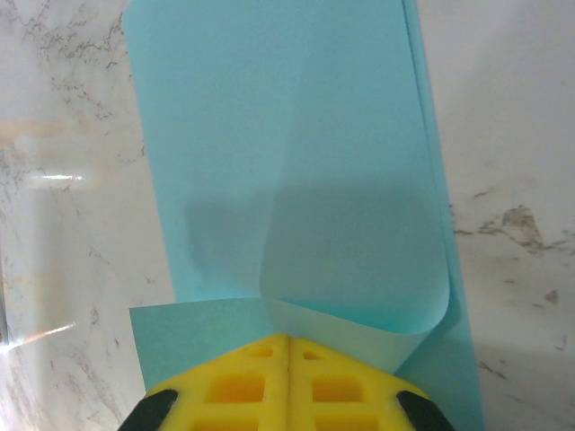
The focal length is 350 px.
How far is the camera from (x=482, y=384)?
6.4 centimetres

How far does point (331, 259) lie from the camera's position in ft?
0.267

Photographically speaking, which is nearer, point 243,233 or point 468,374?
point 468,374

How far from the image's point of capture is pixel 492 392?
63mm

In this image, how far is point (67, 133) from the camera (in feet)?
0.585

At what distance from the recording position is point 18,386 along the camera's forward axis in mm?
360

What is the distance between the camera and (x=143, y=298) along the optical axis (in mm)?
148

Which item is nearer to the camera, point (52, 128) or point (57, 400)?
point (52, 128)

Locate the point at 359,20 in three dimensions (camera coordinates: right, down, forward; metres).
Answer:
(0.014, -0.039, 0.070)

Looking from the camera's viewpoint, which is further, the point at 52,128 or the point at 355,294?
the point at 52,128

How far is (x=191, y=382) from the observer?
0.067 metres

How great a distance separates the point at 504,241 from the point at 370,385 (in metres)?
0.035

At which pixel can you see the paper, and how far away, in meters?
[287, 135], 0.085 meters

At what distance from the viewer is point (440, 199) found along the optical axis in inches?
2.53

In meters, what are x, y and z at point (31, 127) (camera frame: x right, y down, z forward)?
(-0.157, -0.056, 0.215)

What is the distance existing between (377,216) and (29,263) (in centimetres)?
29.0

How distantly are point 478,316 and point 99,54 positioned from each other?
0.162 metres

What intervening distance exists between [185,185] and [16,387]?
1.321ft
